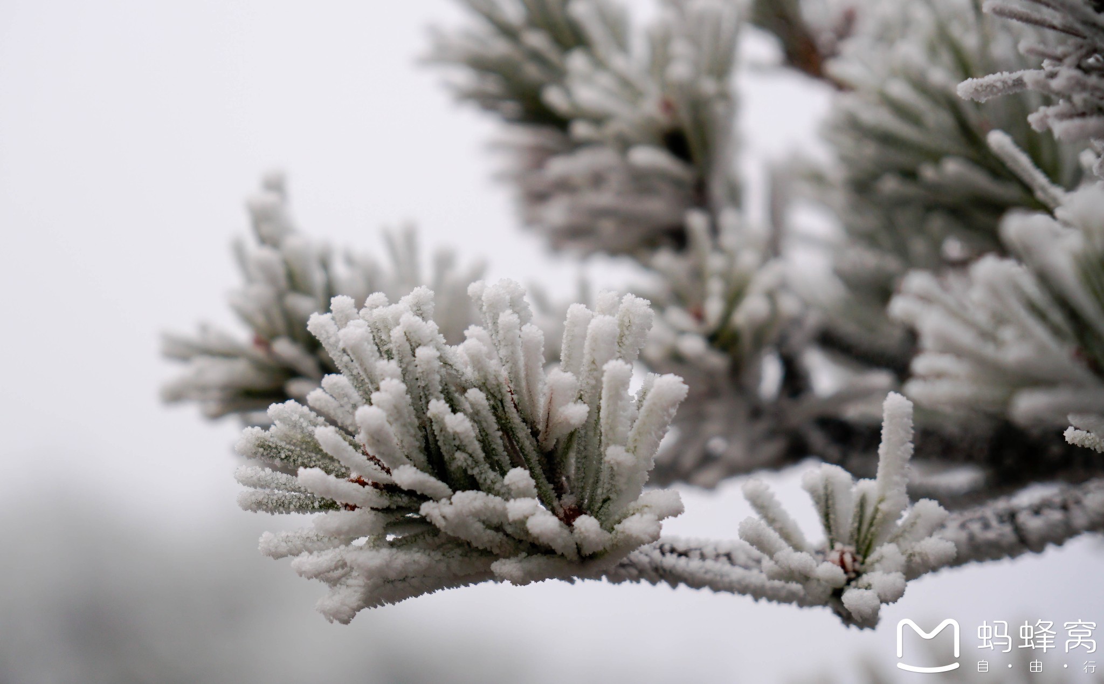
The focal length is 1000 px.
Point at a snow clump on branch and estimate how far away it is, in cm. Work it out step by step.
Position in the image: (464, 450)
Edges: (242, 496), (676, 407)
Size in pixels = sqrt((676 - 242)^2 + (496 - 407)^2) = 443 px
Real size: about 12.0 cm
Distance = focal length * real size / size in pixels = 1000 * 12.0 / 443 = 27.1 cm
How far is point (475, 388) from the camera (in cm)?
27.2
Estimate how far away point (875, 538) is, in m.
0.276
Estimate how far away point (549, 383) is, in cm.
26.5
